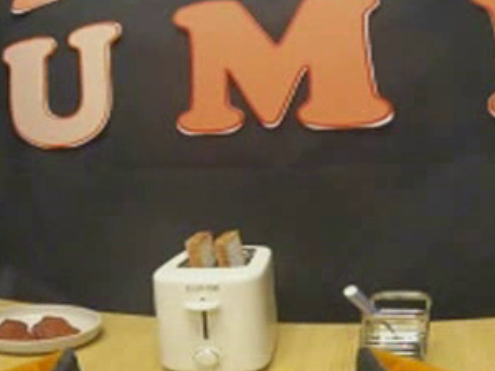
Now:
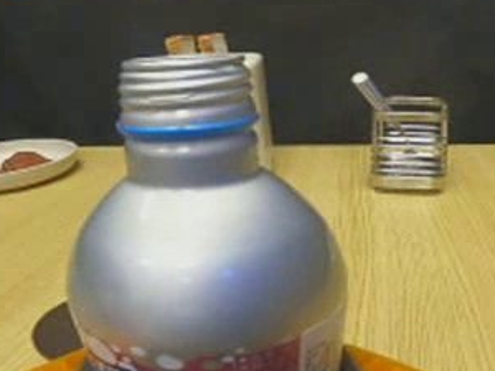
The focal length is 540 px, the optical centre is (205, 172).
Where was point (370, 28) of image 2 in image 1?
[370, 219]
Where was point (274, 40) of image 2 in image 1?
[283, 231]
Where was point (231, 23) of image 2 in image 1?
[246, 213]
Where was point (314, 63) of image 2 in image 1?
[320, 243]
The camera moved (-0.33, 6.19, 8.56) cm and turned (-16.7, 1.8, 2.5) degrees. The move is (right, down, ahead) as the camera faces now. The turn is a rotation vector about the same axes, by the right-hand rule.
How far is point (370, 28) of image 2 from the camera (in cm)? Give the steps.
Same point in image 1: (370, 219)
Lens distortion: too large to triangulate
Estimated depth ≈ 76.9 cm
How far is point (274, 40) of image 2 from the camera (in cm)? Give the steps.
Same point in image 1: (283, 231)
Lens distortion: too large to triangulate
Estimated depth ≈ 82.2 cm
